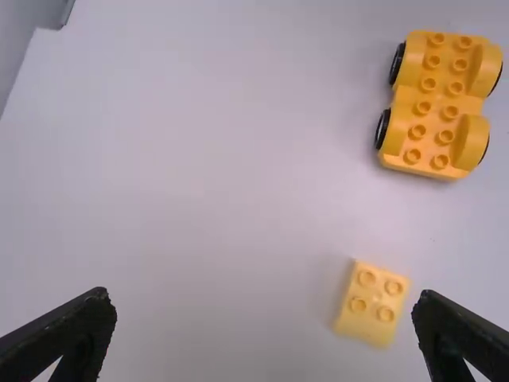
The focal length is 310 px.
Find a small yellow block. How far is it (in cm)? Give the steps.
Location: (371, 308)
Edge pixels: (360, 338), (384, 270)
Size in the image = √((384 - 360)² + (338 - 270)²) = 72 px
Physical size ≈ 4.3 cm
Distance from the camera = focal length × physical size / size in the image = 310 × 4.3 / 72 = 18.5 cm
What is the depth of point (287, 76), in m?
0.23
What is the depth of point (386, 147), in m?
0.19
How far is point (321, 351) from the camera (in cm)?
19.9
